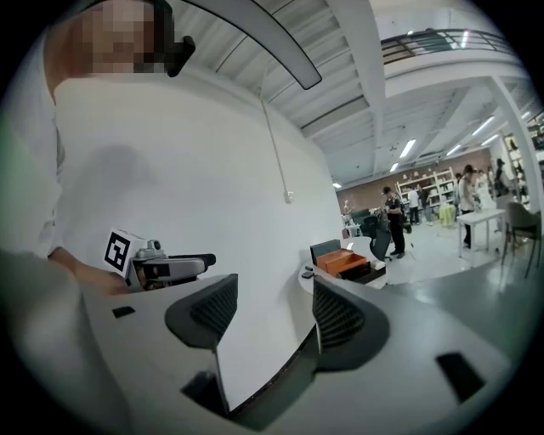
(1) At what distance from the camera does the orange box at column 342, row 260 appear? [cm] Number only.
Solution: 79
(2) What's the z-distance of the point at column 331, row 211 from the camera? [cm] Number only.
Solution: 199
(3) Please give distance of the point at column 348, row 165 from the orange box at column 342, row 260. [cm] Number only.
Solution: 413
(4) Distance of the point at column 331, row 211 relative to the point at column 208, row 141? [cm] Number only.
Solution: 193
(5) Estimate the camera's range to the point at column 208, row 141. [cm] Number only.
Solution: 62
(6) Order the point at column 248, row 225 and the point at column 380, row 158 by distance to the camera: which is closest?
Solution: point at column 248, row 225
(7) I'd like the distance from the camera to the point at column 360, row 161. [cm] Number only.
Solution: 354
